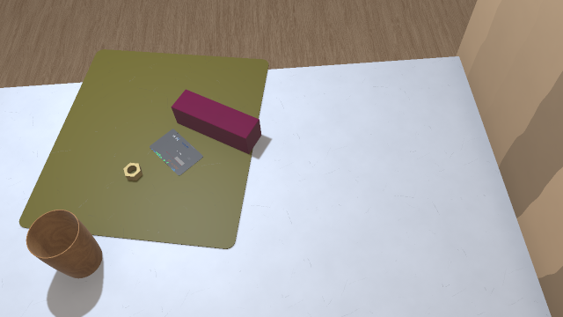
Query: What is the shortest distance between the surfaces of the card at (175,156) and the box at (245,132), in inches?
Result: 0.5 in
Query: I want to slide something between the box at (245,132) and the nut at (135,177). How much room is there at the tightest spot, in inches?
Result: 4.1 in
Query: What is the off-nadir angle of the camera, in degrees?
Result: 32 deg
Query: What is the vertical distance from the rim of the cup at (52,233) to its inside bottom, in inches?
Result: 3.9 in
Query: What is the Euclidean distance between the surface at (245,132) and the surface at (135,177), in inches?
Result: 7.8 in
